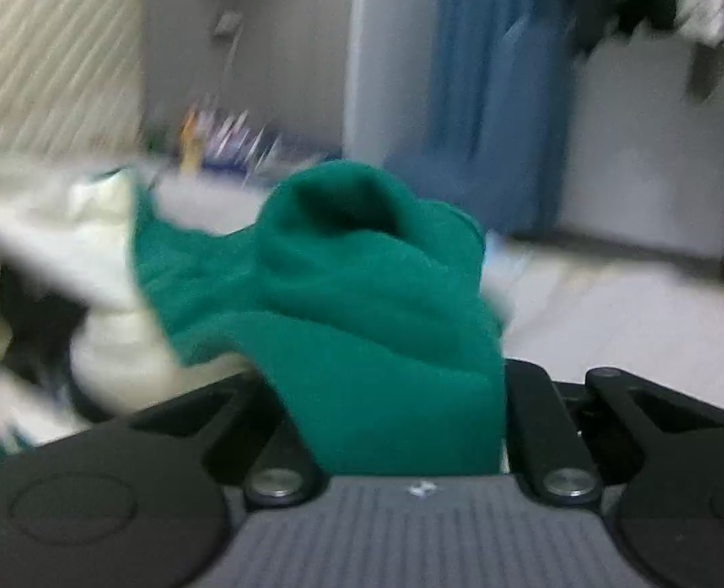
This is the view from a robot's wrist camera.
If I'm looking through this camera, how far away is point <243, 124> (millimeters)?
About 1586 millimeters
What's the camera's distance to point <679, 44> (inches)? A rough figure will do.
About 64 inches
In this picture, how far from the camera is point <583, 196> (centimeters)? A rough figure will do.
About 217 centimeters
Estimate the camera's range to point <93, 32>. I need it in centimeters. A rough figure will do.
About 99 centimeters
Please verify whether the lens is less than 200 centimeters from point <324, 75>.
Yep
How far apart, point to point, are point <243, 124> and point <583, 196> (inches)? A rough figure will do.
About 62 inches
